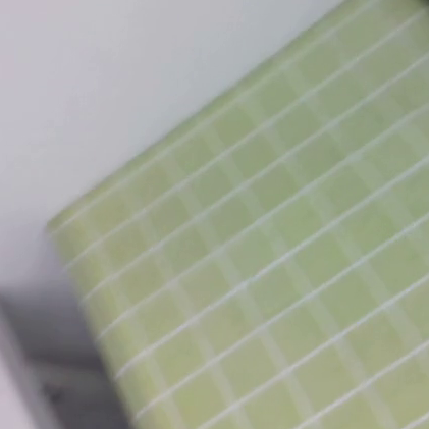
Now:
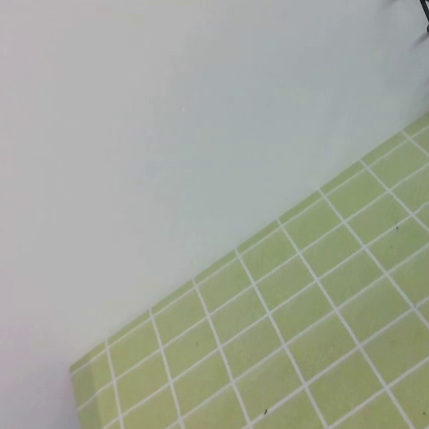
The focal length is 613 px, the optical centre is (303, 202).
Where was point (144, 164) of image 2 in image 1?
[104, 49]
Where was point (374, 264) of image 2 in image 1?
[338, 145]
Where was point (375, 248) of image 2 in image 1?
[340, 126]
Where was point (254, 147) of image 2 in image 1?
[216, 20]
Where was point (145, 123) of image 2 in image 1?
[103, 9]
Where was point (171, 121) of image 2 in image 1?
[131, 4]
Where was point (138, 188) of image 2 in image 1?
[99, 71]
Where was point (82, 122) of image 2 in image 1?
[36, 16]
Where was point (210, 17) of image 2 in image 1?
out of view
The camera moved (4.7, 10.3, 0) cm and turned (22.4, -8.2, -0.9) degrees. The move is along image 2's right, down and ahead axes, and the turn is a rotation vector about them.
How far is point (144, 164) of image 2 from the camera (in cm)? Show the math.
In image 1: (104, 49)
Lens distortion: small
With the camera's turn undone = (104, 49) rotated by (-22.4, 8.2, 0.9) degrees = (202, 292)
Shift in y = 292 - 164 = 128 px
Pixels from centre = 292 - 202 = 90 px
Depth = (focal length · move down - pixels from centre · move ahead) / shift = (613 · 10.3 - 90 · 0) / 128 = (6313.9 - 0) / 128 = 6313.9 / 128 = 49.3 cm
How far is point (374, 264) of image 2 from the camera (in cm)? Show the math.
In image 1: (338, 145)
Lens distortion: small
With the camera's turn undone = (338, 145) rotated by (-22.4, 8.2, 0.9) degrees = (431, 393)
Shift in y = 393 - 264 = 129 px
Pixels from centre = 393 - 202 = 191 px
Depth = (focal length · move down - pixels from centre · move ahead) / shift = (613 · 10.3 - 191 · 0) / 129 = (6313.9 - 0) / 129 = 6313.9 / 129 = 48.9 cm
